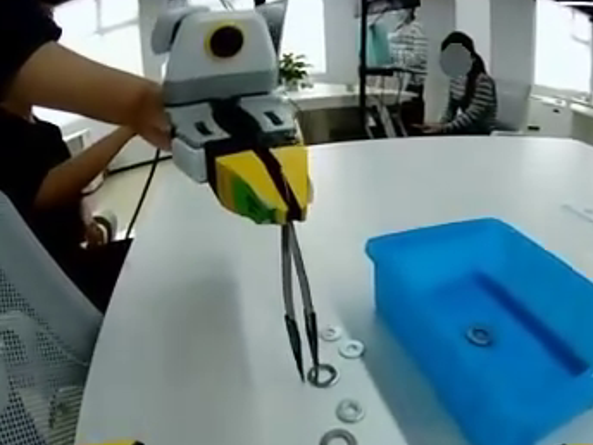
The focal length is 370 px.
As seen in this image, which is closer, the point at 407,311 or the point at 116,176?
the point at 407,311

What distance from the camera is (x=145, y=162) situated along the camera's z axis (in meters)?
4.297

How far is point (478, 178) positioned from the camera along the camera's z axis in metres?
0.532

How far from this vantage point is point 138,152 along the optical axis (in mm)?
4212

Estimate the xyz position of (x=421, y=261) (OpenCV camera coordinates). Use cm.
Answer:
(9.3, 2.8, 25.8)

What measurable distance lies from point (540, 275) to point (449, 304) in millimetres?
73

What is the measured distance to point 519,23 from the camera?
3.313 metres

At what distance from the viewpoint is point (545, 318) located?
0.207 metres

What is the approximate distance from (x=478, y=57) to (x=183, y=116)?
2224mm

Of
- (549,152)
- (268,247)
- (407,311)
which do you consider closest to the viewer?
(407,311)

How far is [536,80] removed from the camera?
13.158 feet

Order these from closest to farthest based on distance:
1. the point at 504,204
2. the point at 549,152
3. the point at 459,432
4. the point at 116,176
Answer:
1. the point at 459,432
2. the point at 504,204
3. the point at 549,152
4. the point at 116,176

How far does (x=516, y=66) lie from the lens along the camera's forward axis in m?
3.533

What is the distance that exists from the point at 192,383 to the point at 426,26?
497.7cm

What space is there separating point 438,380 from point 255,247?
0.792ft

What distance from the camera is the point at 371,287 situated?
0.939ft

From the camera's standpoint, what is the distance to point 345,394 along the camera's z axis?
190mm

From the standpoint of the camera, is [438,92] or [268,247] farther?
[438,92]

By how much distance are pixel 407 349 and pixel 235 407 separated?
11.4 cm

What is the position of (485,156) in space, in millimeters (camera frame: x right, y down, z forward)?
(373, -148, 660)

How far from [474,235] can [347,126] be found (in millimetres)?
2745

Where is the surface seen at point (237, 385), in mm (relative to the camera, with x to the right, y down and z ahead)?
(-39, 98, 206)

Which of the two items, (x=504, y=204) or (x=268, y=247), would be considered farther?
(x=504, y=204)
